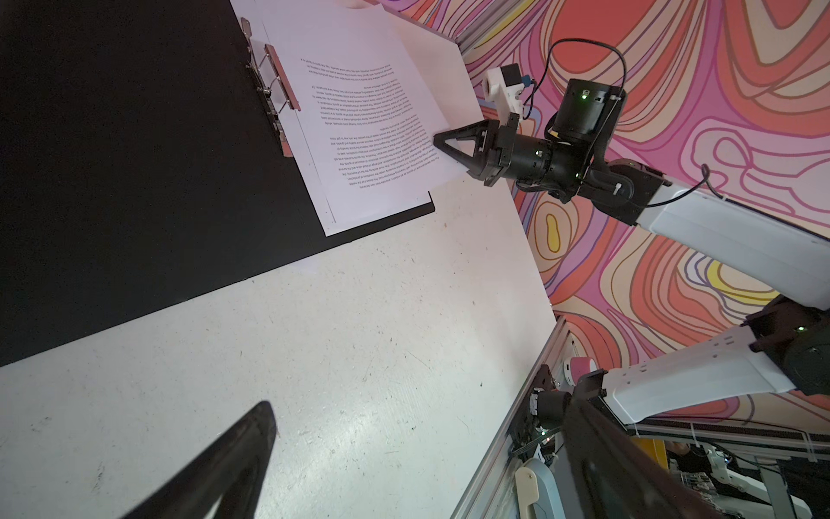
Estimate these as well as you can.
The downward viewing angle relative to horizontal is 43°.
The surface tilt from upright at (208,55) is 89°.
